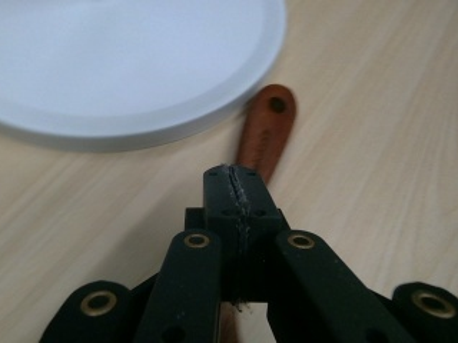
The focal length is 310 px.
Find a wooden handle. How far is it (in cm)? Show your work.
Position in the image: (272, 110)
Endpoints: (245, 124), (287, 138)
Apparent size = √((287 − 245)² + (138 − 124)²) = 44 px
True size ≈ 2.1 cm
Depth = focal length × true size / apparent size = 310 × 2.1 / 44 = 14.8 cm
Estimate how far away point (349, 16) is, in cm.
21.0
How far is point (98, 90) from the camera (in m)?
0.149
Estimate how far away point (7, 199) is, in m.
0.132
